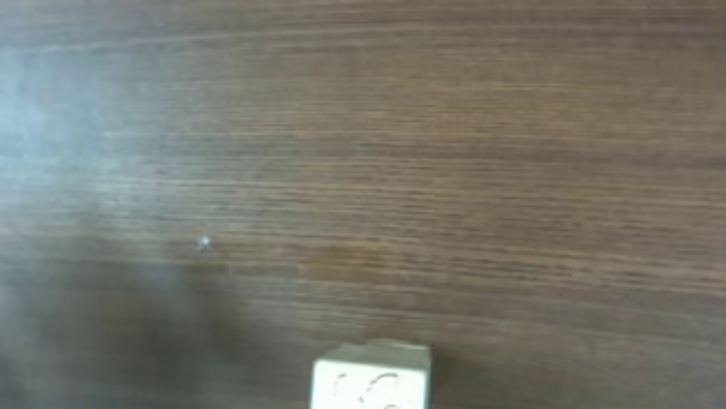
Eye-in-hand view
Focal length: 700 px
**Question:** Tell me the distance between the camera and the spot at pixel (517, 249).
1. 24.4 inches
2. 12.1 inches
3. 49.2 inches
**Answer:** 2. 12.1 inches

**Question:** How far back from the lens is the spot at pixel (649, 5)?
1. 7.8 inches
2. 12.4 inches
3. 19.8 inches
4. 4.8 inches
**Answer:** 2. 12.4 inches

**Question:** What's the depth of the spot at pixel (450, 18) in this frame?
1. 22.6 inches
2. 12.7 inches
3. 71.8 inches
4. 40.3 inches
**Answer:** 2. 12.7 inches

